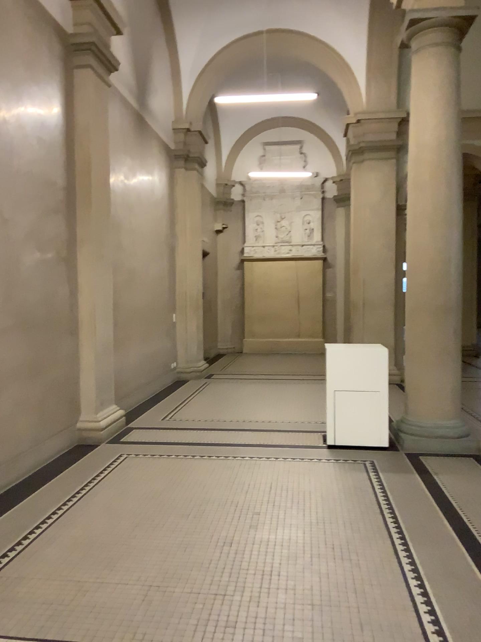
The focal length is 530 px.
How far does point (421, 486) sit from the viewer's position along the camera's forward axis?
13.4 ft

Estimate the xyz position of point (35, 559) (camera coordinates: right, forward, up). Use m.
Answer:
(-1.19, 3.06, -1.38)

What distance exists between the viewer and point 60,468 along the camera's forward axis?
4.64 meters

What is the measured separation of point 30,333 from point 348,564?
3213 mm

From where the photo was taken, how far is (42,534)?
338cm

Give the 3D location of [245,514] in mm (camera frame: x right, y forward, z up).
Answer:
(28, 3668, -1346)

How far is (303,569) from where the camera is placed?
9.59 feet

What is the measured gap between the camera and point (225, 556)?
3066mm

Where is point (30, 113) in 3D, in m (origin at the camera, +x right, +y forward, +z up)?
(-1.83, 4.59, 1.78)

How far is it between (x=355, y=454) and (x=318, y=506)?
1325 millimetres

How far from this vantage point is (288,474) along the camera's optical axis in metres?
4.49

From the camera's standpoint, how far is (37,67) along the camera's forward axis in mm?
4688

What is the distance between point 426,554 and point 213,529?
1.30 m

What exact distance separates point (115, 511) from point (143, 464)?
1.04 m

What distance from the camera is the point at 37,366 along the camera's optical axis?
15.6ft

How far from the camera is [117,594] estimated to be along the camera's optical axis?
8.86ft
